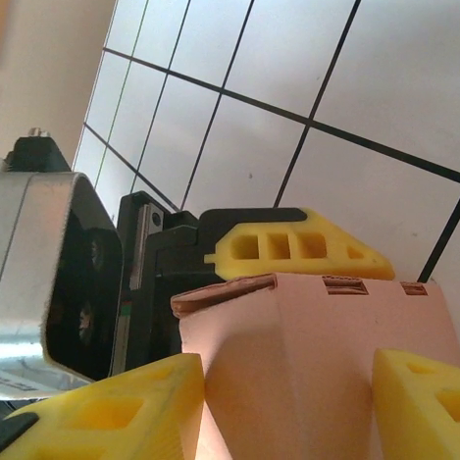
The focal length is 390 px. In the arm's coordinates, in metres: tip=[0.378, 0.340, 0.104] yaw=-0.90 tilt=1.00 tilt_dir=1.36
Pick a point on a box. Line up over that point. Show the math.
Box: pixel (285, 342)
Where the gripper would land: (442, 350)
Gap right in the image ≈ 0.008 m (measured in the arm's xy plane; from this camera angle, the point appears left of the landing spot)
Gap up in the image ≈ 0.007 m
Image right, in the arm's axes = (cos(yaw), sin(yaw)) = (cos(-0.90), sin(-0.90)) = (0.622, -0.783)
Image up, in the arm's axes = (-sin(yaw), cos(yaw)) = (0.783, 0.622)
Move = gap right × image right + gap up × image up = 0.008 × (0.622, -0.783) + 0.007 × (0.783, 0.622) = (0.010, -0.002) m
Goal = tip + move = (0.378, 0.340) + (0.010, -0.002) = (0.388, 0.338) m
Distance to move = √(0.010² + (-0.002)²) = 0.010 m
Lined up before the move (within 0.02 m)? 0.010 < 0.02, so yes
